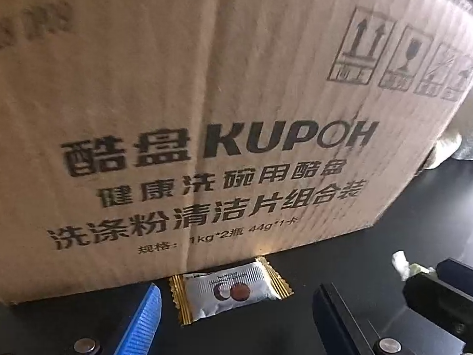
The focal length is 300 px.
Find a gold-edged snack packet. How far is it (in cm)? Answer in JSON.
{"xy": [201, 294], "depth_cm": 13.7}
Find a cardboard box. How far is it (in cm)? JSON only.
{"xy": [96, 93], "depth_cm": 5.6}
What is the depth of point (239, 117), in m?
0.076
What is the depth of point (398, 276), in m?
0.168
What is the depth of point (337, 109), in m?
0.085
